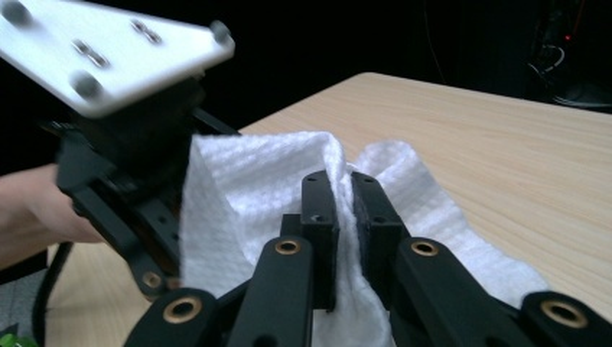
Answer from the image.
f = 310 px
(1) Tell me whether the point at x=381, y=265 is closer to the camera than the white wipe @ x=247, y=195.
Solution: Yes
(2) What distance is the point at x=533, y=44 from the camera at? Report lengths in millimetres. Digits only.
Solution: 1244
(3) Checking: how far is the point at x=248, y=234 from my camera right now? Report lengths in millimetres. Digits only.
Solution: 112
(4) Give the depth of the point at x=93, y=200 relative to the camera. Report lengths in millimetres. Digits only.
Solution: 131
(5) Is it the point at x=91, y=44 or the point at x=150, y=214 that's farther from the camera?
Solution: point at x=150, y=214
